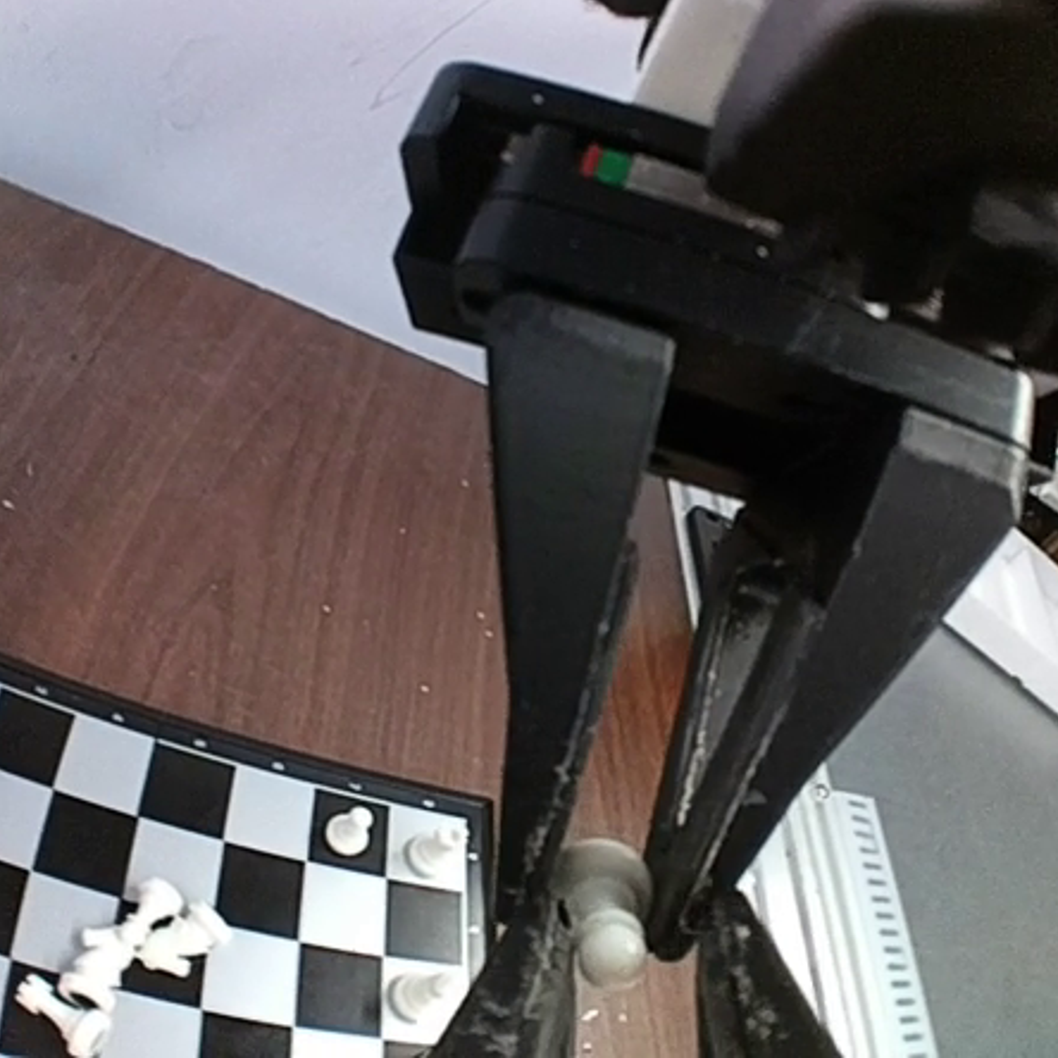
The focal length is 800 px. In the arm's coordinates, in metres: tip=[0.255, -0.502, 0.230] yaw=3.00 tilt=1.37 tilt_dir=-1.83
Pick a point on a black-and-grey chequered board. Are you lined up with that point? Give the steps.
Black-and-grey chequered board: at (17, 797)
Where the gripper would land, going straight down: (638, 925)
Offset right in the image ≈ -0.128 m
Offset up in the image ≈ 0.061 m
Image right, in the arm's axes = (cos(yaw), sin(yaw)) = (cos(3.00), sin(3.00)) = (-0.990, 0.141)
Image up, in the arm's axes = (-sin(yaw), cos(yaw)) = (-0.141, -0.990)
Move = offset right * image right + offset up * image up = -0.128 * (-0.990, 0.141) + 0.061 * (-0.141, -0.990) = (0.118, -0.078) m
New position = tip + move = (0.255, -0.502) + (0.118, -0.078) = (0.373, -0.580) m
Distance to move = sqrt(0.118^2 + (-0.078)^2) = 0.141 m
Lined up (within 0.02 m)? 0.141 >= 0.02, so no
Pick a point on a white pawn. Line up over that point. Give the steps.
White pawn: at (86, 1028)
Where the gripper would land, going straight down: (638, 925)
Offset right in the image ≈ -0.076 m
Offset up in the image ≈ -0.006 m
Image right, in the arm's axes = (cos(yaw), sin(yaw)) = (cos(3.00), sin(3.00)) = (-0.990, 0.141)
Image up, in the arm's axes = (-sin(yaw), cos(yaw)) = (-0.141, -0.990)
Move = offset right * image right + offset up * image up = -0.076 * (-0.990, 0.141) + (-0.006) * (-0.141, -0.990) = (0.076, -0.005) m
New position = tip + move = (0.255, -0.502) + (0.076, -0.005) = (0.331, -0.507) m
Distance to move = sqrt(0.076^2 + (-0.005)^2) = 0.076 m
Already lined up (within 0.02 m)? 0.076 >= 0.02, so no
